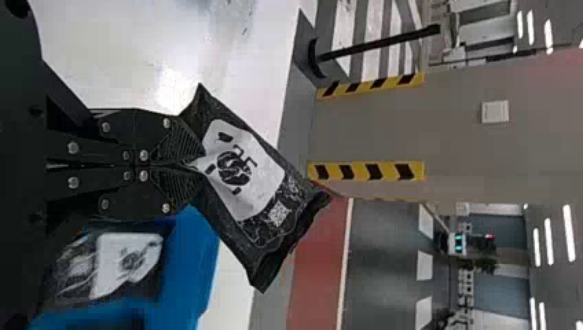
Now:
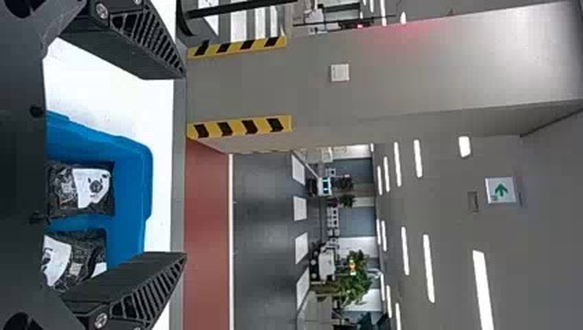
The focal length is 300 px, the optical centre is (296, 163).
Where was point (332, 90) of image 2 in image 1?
[482, 133]
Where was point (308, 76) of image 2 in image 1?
[450, 116]
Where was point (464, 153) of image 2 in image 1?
out of view
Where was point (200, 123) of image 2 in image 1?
[320, 163]
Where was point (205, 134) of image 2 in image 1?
[325, 175]
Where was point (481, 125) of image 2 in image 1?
out of view
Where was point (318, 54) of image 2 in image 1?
[464, 90]
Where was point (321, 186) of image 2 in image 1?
[452, 243]
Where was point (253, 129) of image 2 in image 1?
[378, 175]
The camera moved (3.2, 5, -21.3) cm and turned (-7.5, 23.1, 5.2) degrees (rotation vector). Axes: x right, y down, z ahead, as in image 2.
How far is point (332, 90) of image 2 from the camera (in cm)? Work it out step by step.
In image 1: (482, 133)
Lens distortion: small
Corrected for the turn = (482, 133) rotated by (7.5, -23.1, -5.2) degrees = (340, 90)
Disparity in x = 340 - 332 = 8 px, too small to triangulate
Depth ≈ 206.4 cm
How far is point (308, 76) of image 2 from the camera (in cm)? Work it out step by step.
In image 1: (450, 116)
Lens distortion: small
Corrected for the turn = (450, 116) rotated by (7.5, -23.1, -5.2) degrees = (314, 74)
Disparity in x = 314 - 308 = 6 px, too small to triangulate
Depth ≈ 211.1 cm
